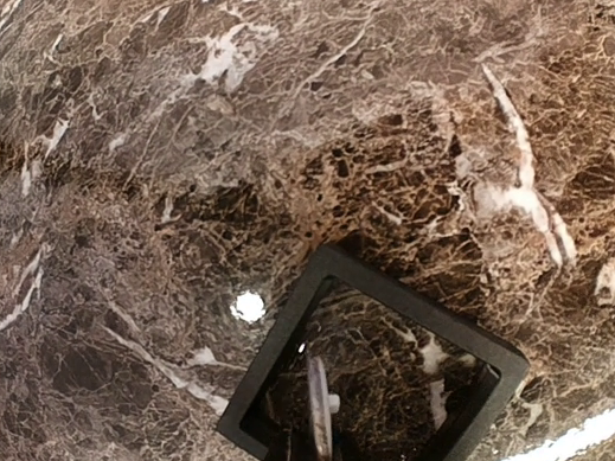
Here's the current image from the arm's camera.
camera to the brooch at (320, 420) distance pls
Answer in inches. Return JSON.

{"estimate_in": 3.4}

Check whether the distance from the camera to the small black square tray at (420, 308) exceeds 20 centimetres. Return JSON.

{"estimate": false}

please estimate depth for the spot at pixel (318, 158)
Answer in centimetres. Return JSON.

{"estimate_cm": 13.3}

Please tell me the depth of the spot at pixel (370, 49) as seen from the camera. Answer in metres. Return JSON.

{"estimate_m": 0.131}

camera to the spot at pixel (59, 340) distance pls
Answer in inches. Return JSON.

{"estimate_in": 6.1}

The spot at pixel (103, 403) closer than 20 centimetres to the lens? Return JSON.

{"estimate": true}

